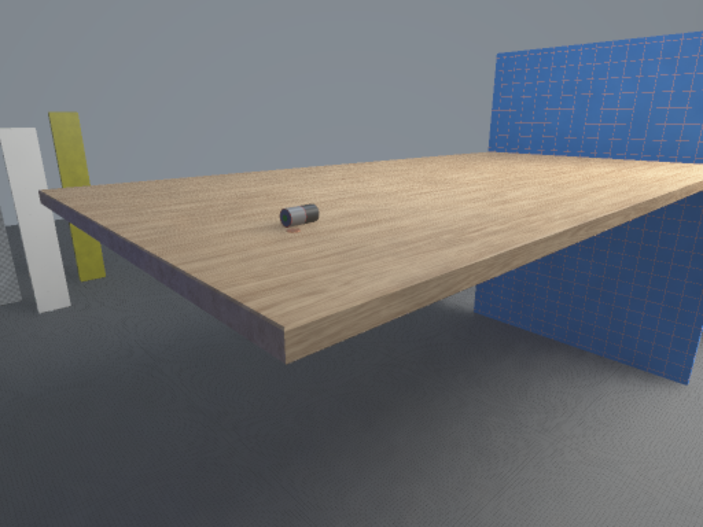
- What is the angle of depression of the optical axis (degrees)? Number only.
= 18
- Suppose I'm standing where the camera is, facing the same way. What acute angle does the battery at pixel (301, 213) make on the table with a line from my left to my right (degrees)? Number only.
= 46
